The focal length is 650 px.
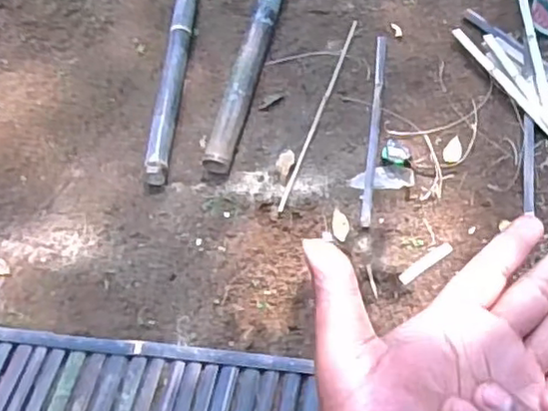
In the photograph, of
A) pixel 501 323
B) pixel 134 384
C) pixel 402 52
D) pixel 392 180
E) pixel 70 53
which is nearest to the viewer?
pixel 501 323

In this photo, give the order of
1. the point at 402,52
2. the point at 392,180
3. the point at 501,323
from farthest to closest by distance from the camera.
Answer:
the point at 402,52
the point at 392,180
the point at 501,323

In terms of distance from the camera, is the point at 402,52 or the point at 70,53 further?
the point at 70,53

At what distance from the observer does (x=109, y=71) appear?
2015mm

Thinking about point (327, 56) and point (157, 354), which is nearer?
point (157, 354)

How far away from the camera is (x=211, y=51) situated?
1.965 metres

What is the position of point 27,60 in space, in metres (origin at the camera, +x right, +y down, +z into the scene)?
(-0.709, -0.430, 2.074)

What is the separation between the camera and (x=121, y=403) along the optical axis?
144.4 centimetres

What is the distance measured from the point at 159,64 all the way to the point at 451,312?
5.945 ft

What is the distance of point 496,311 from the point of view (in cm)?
31.0

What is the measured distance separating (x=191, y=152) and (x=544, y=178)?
92.2 centimetres

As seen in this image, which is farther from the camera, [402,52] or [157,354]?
[402,52]

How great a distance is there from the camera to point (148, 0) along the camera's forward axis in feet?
6.958

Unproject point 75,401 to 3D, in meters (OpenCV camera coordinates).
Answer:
(-0.400, 0.405, 1.465)

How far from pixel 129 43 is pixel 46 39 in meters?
0.253

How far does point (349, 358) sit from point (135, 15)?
1.986m

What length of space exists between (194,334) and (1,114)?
90.5 cm

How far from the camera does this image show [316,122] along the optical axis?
5.824ft

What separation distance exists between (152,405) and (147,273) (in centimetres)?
31.6

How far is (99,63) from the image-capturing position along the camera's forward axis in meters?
2.032

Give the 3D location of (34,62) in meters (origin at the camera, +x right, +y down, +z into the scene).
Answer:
(-0.687, -0.423, 2.064)

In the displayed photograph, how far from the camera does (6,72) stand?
2054 millimetres

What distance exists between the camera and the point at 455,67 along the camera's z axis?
1799 millimetres
